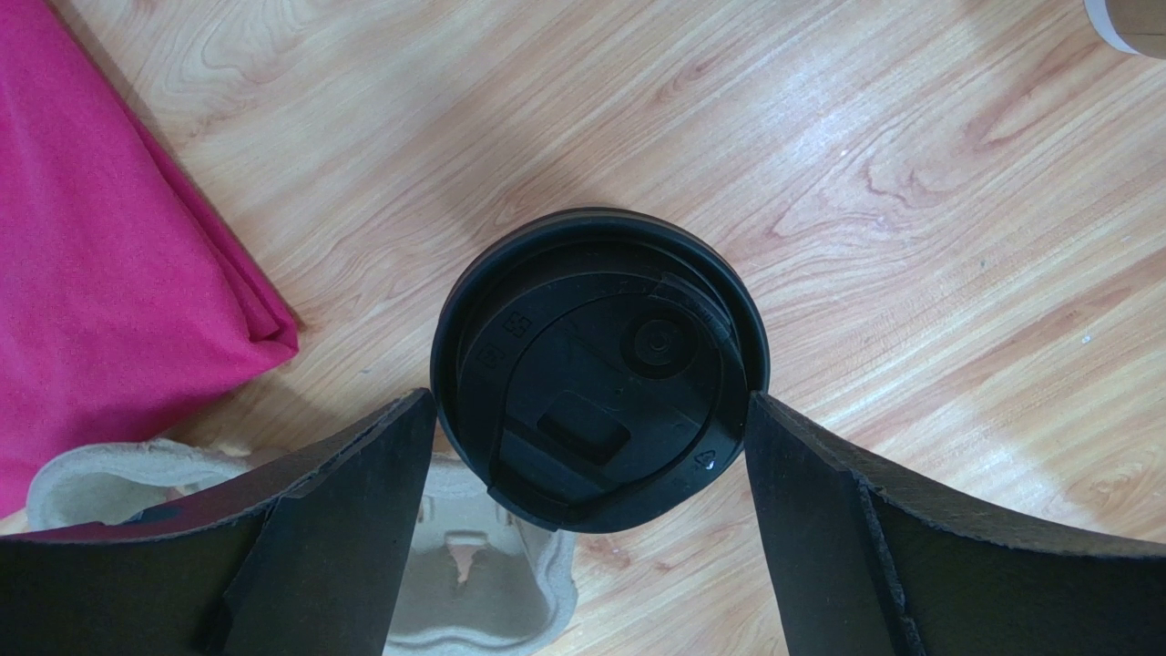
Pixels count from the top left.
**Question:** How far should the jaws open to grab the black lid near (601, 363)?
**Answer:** 80 millimetres

